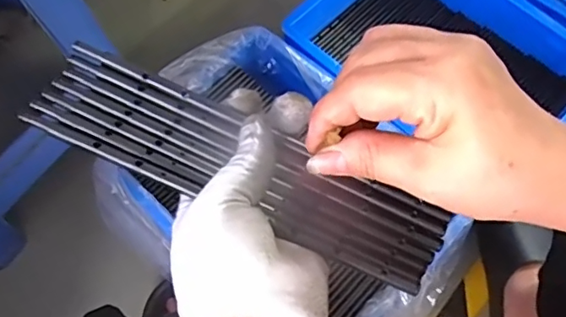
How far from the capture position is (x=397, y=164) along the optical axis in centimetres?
24.9

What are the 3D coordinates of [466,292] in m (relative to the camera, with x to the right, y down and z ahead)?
(0.256, 0.187, 0.770)

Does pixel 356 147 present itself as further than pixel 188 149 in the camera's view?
No

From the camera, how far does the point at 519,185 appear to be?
23.0cm

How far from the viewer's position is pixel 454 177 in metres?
0.24

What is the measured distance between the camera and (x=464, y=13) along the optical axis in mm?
942

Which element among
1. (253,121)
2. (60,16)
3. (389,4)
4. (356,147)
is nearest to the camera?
(356,147)

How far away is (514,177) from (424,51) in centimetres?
6.6

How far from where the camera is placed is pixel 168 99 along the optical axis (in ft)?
0.99

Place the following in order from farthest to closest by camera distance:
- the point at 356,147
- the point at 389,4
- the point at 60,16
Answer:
the point at 389,4, the point at 60,16, the point at 356,147

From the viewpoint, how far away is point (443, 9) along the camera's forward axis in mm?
981

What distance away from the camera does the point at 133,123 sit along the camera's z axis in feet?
0.97

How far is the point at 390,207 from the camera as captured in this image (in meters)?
0.30

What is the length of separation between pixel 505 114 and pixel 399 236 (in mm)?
97

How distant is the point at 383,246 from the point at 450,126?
0.09m

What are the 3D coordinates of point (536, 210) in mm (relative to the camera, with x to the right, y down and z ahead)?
(109, 22, 238)

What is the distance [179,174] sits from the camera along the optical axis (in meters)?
0.29

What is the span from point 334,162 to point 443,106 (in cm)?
6.0

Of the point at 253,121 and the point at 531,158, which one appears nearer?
the point at 531,158

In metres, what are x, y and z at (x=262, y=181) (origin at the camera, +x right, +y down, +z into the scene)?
(-0.010, 0.012, 0.274)

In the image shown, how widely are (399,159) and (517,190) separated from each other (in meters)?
0.05

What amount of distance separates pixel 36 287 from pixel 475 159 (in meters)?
0.90
